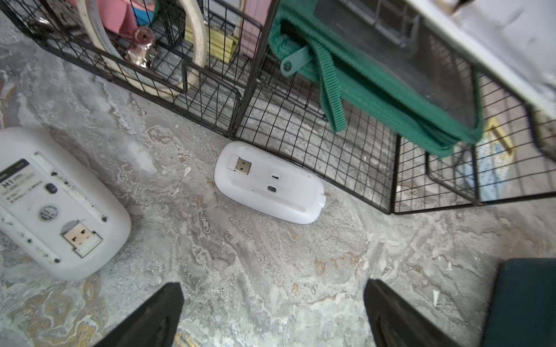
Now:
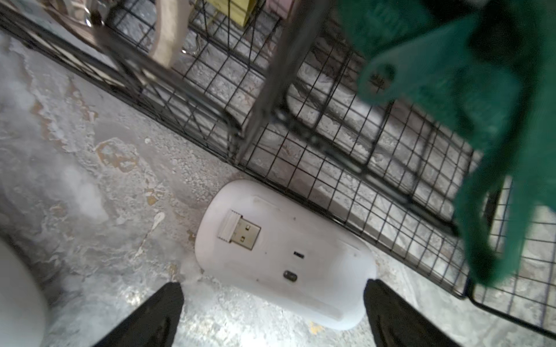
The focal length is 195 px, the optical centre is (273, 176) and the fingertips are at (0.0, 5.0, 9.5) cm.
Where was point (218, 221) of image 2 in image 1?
[226, 160]
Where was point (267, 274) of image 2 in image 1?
[258, 187]
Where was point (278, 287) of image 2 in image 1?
[265, 194]
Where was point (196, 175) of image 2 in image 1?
[208, 144]
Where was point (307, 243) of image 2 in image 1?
[279, 171]
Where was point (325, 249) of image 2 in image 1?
[290, 174]
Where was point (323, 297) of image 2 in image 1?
[292, 199]
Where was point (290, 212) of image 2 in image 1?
[267, 155]
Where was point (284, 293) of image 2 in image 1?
[269, 197]
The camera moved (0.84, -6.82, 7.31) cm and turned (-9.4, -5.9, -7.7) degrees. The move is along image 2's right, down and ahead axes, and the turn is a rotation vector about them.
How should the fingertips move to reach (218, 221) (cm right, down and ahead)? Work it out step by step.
In image 1: (226, 160)
Lens distortion: small
Without the rotation = (226, 160) rotated by (9.4, 5.9, 7.7) degrees = (250, 123)
Parallax in y = 123 − 221 = -98 px
Pixels from centre = 123 − 176 = -53 px
Depth = (focal length × move down − pixels from centre × move ahead) / parallax = (195 × (-6.82) − (-53) × 7.31) / (-98) = (-1329.9 − (-387.43)) / (-98) = -942.47 / (-98) = 9.6 cm
Right of the camera = (x − centre x) × depth / focal length = (218 − 273) × 9.6 / 195 = -2.7 cm
Down from the camera = (y − centre y) × depth / focal length = (221 − 176) × 9.6 / 195 = 2.2 cm
From the fingertips = (right, down, depth) − fingertips = (-2.7, 2.2, 9.6) − (0.0, 5.0, 9.5) = (-2.7, -2.8, 0.1) cm
Between the fingers? no
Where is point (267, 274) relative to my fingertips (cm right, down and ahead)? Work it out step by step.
In image 1: (258, 187)
Lens distortion: small
Without the rotation = (258, 187) rotated by (9.4, 5.9, 7.7) degrees = (279, 154)
Parallax in y = 154 − 274 = -120 px
Pixels from centre = 154 − 176 = -22 px
Depth = (focal length × move down − pixels from centre × move ahead) / parallax = (195 × (-6.82) − (-22) × 7.31) / (-120) = (-1329.9 − (-160.82)) / (-120) = -1169.08 / (-120) = 9.7 cm
Right of the camera ≈ -0.3 cm
Down from the camera ≈ 4.6 cm
From the fingertips = (right, down, depth) − fingertips = (-0.3, 4.6, 9.7) − (0.0, 5.0, 9.5) = (-0.3, -0.4, 0.2) cm
Between the fingers? yes
